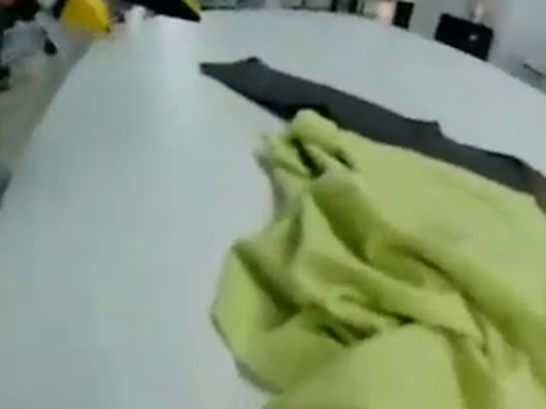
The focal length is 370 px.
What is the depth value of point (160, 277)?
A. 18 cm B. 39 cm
A
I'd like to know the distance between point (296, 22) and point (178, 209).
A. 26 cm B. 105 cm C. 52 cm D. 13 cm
B
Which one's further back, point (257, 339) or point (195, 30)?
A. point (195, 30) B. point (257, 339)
A
